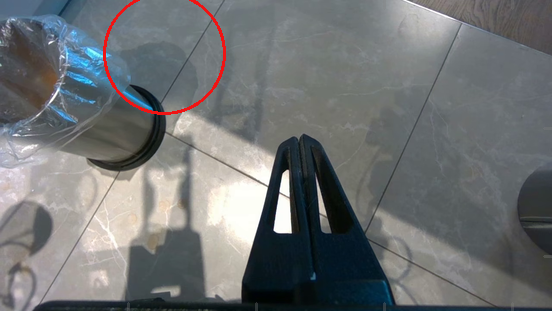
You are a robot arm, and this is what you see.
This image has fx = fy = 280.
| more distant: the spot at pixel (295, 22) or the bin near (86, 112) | the spot at pixel (295, 22) |
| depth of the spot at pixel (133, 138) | 61.9 centimetres |
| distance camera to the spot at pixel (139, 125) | 61.8 centimetres |
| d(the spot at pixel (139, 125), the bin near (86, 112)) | 18.0 centimetres |
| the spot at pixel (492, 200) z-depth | 60.3 centimetres |
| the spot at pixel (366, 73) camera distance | 67.6 centimetres |
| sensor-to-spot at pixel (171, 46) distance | 73.0 centimetres |
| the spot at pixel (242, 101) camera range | 68.9 centimetres |
